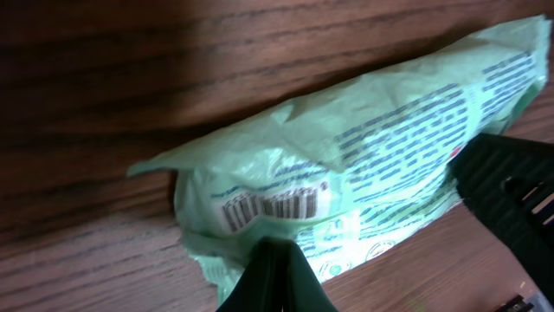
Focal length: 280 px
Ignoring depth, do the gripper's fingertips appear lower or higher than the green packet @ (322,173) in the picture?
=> In the picture, the gripper's fingertips appear lower than the green packet @ (322,173).
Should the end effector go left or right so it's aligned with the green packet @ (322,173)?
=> Right, as far as I can tell.
